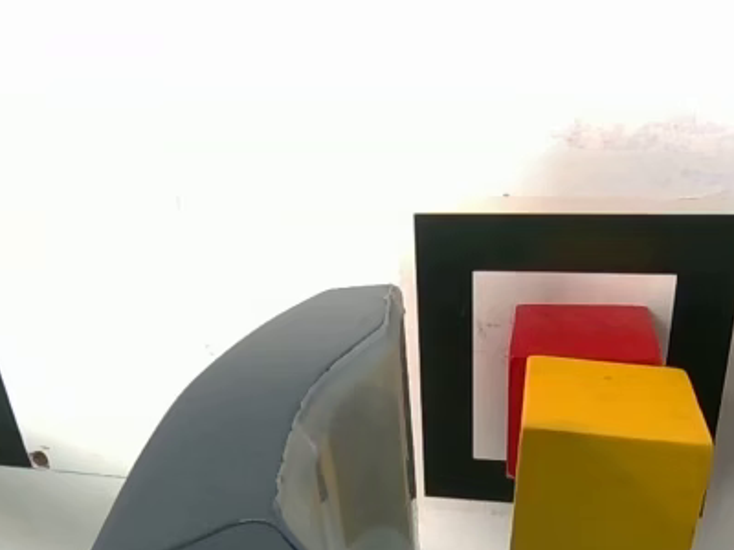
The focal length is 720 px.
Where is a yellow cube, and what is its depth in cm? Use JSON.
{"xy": [615, 440], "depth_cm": 15.4}
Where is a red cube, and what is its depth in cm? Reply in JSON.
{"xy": [615, 334], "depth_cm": 20.5}
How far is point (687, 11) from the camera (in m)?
0.18
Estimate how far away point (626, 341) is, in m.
0.20
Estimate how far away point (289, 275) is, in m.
0.24
